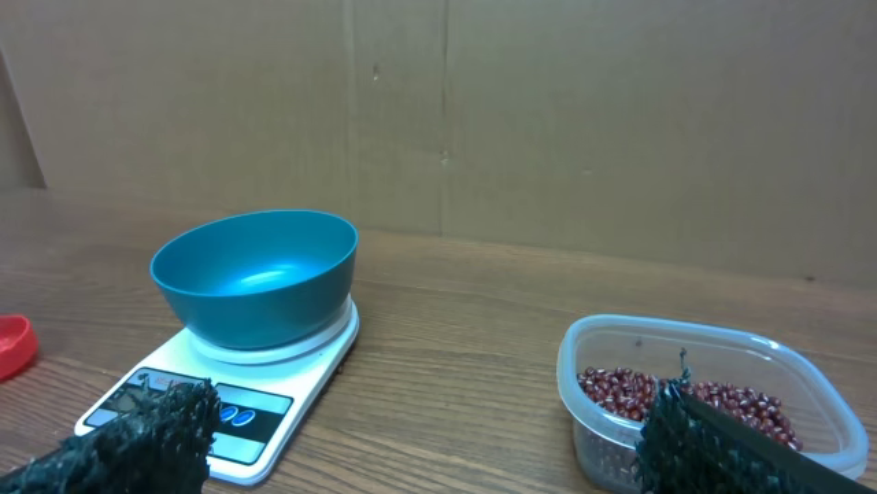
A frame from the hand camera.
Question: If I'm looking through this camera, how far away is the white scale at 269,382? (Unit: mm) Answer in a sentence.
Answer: The estimated depth of the white scale at 269,382 from the camera is 342 millimeters.

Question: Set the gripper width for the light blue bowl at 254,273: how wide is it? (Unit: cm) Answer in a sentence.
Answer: The real-world width of the light blue bowl at 254,273 is close to 13.9 centimeters.

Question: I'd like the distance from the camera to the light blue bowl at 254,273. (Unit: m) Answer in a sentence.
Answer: Looking through the camera, the light blue bowl at 254,273 is about 0.448 meters away.

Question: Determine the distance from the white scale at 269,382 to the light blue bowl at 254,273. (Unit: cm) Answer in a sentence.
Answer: A string stretched from the white scale at 269,382 to the light blue bowl at 254,273 would measure 14.1 centimeters.

